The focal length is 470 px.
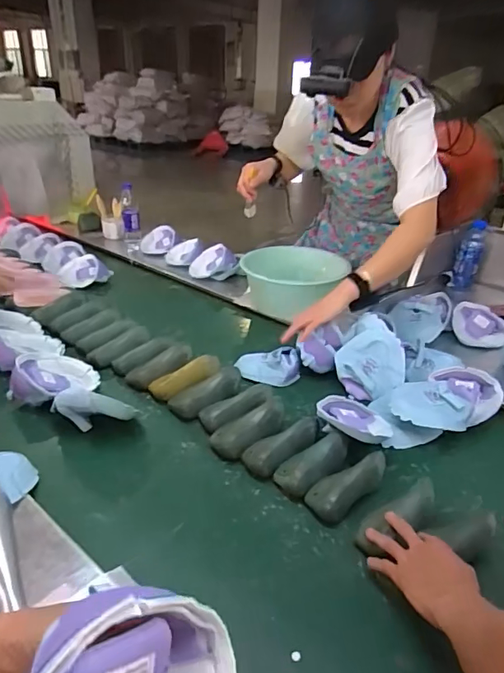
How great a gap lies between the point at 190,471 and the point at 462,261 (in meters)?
1.22

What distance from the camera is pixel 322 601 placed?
59.6 cm

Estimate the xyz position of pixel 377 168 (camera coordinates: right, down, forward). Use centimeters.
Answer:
(32.5, -42.9, 123.3)

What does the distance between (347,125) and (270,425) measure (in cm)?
82.2

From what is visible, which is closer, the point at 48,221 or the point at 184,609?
the point at 184,609

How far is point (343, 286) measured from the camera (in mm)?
1072

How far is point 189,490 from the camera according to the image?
2.495 feet

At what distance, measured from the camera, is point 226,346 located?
4.531 feet

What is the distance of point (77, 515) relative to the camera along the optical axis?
2.358 ft

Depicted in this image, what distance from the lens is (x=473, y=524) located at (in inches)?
26.35

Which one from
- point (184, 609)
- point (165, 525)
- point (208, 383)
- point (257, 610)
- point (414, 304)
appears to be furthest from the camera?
point (414, 304)

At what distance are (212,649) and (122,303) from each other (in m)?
1.38

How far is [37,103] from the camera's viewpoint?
200.8 cm

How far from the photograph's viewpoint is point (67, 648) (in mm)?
259

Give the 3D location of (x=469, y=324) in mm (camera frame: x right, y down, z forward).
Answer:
(581, -31, 1243)

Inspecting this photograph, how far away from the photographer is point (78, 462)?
0.82 meters

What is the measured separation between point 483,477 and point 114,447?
2.198 ft

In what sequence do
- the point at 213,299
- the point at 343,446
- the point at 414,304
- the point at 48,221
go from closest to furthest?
1. the point at 343,446
2. the point at 414,304
3. the point at 213,299
4. the point at 48,221

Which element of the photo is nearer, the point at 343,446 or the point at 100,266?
the point at 343,446

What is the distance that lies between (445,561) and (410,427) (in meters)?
0.35

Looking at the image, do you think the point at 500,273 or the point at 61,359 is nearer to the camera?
the point at 61,359

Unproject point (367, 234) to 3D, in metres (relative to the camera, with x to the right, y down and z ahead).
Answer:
(0.365, -0.317, 1.490)

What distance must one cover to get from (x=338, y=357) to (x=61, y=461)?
602mm
